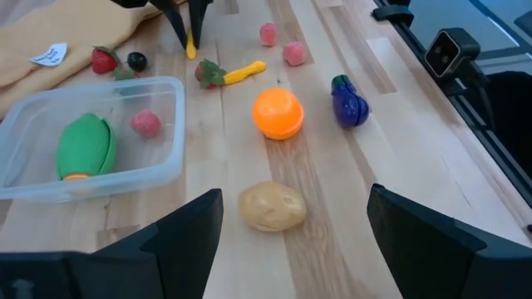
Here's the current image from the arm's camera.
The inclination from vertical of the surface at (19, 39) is 82°.
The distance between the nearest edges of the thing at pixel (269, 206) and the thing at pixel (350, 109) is 4.0 inches.
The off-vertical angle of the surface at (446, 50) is 5°.
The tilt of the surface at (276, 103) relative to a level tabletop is 6°.
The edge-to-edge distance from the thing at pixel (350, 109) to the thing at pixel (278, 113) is 1.5 inches.
